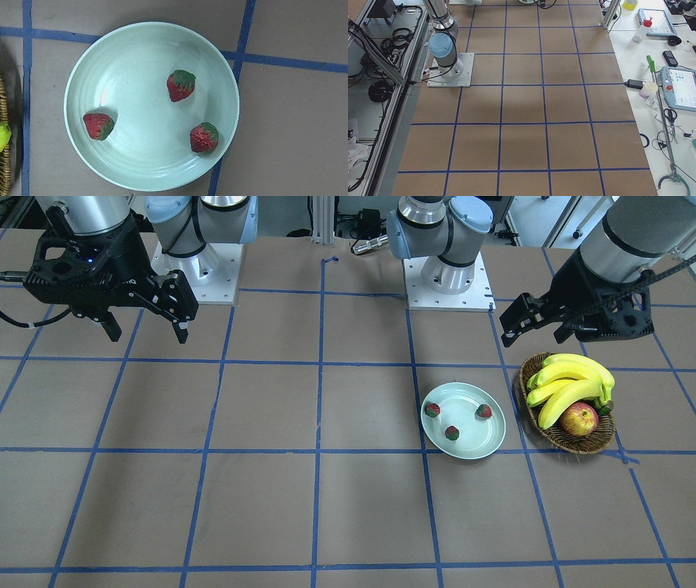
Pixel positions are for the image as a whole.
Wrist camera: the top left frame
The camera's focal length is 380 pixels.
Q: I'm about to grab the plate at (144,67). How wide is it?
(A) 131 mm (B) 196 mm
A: (B) 196 mm
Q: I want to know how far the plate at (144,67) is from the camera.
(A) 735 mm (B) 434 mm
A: (B) 434 mm
